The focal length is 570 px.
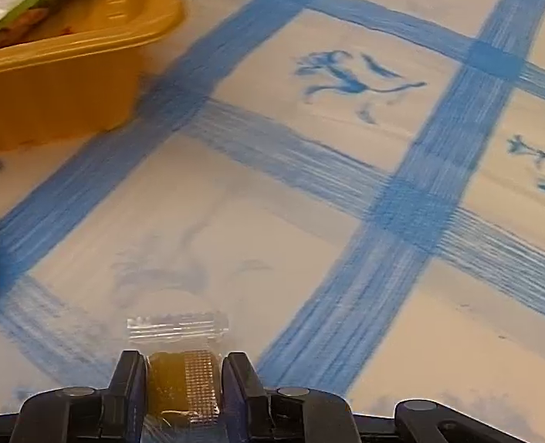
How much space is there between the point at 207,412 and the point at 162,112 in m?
0.151

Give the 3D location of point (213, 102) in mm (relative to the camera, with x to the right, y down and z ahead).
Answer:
(-25, -53, 251)

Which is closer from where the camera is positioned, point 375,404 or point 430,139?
point 375,404

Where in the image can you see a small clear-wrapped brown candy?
(179, 378)

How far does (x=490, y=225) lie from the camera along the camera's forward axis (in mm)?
208

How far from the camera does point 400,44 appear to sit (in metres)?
0.278

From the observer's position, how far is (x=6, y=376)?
171mm

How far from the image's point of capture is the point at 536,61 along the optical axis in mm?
273

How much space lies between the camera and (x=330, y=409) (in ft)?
0.300

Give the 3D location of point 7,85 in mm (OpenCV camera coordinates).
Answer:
(-98, -52, 195)

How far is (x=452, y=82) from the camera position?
0.851 ft

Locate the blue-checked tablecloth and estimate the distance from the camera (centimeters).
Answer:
(418, 95), 25.3 centimeters

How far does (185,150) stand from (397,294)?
0.104 metres

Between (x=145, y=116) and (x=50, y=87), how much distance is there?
0.052 m

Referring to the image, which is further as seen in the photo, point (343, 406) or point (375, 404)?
point (375, 404)

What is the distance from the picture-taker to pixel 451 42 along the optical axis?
0.922 feet

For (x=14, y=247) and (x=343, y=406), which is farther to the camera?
(x=14, y=247)

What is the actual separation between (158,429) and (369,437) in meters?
0.072

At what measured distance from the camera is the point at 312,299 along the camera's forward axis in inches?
7.52
